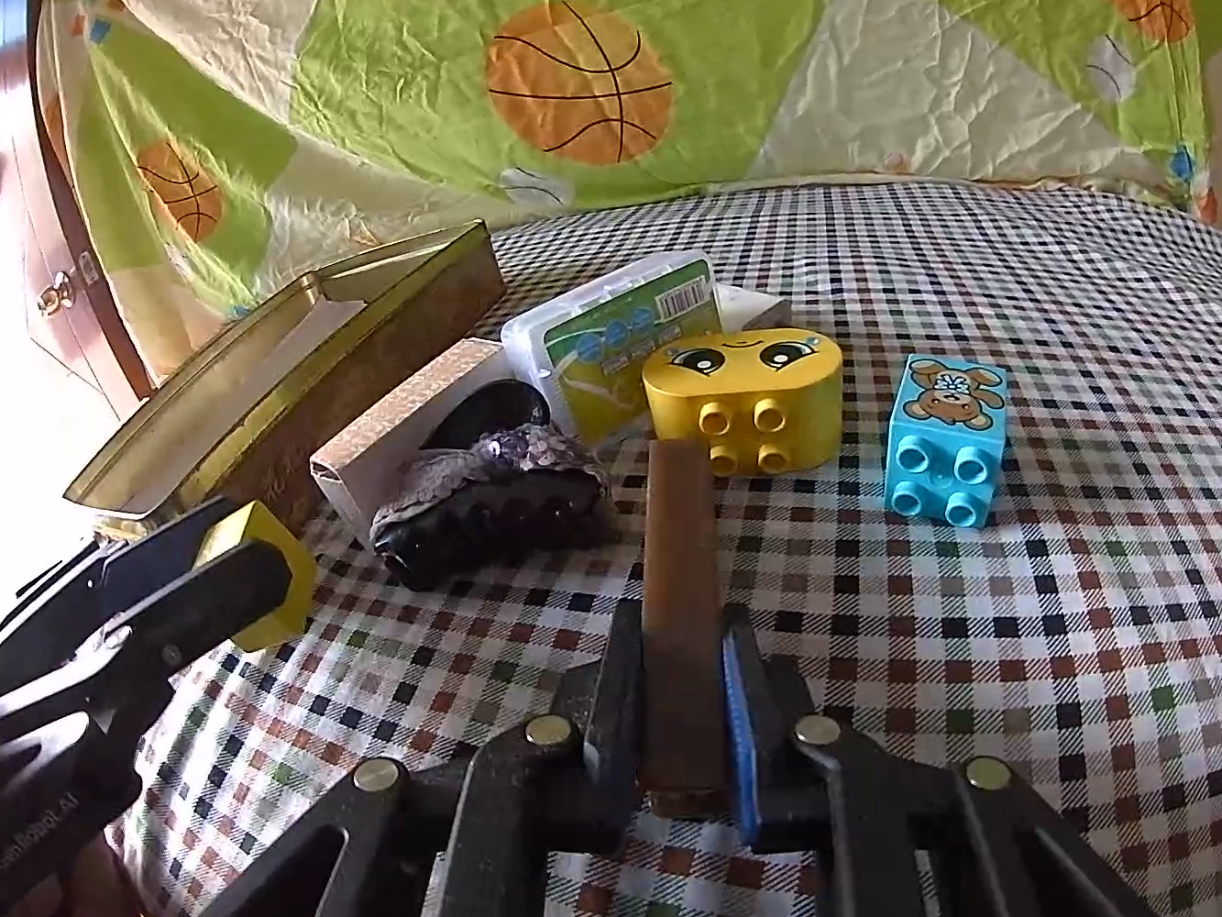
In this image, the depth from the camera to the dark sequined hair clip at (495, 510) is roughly 5.8 inches.
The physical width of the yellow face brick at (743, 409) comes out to 2.3 inches.
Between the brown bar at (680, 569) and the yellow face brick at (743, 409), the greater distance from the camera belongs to the yellow face brick.
